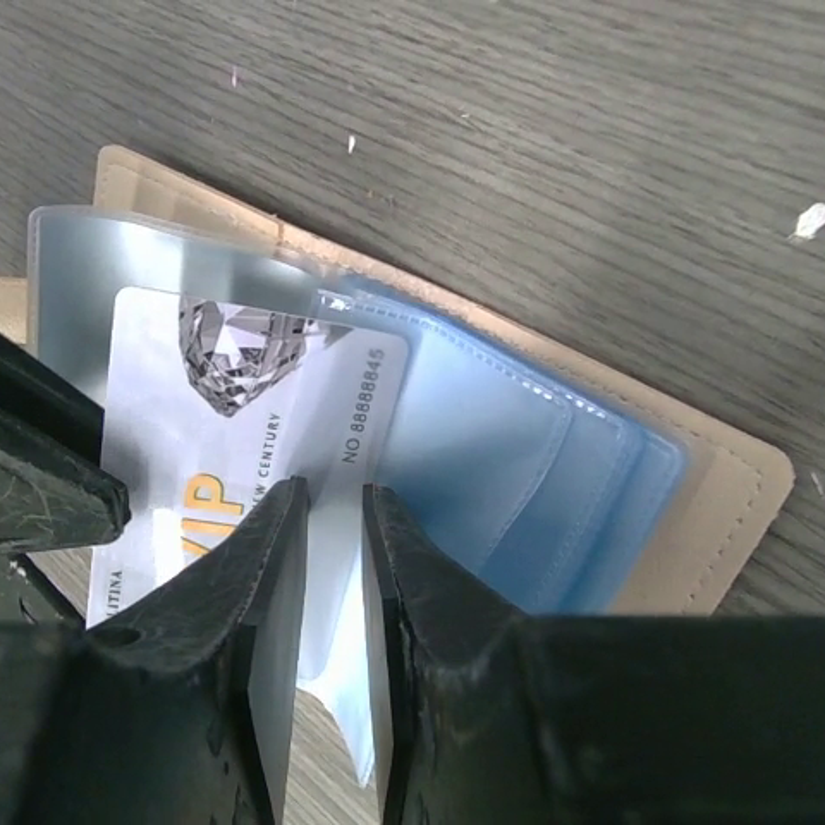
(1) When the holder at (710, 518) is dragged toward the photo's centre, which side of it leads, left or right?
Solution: Left
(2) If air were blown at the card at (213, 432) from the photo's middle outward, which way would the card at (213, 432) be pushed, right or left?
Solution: Left
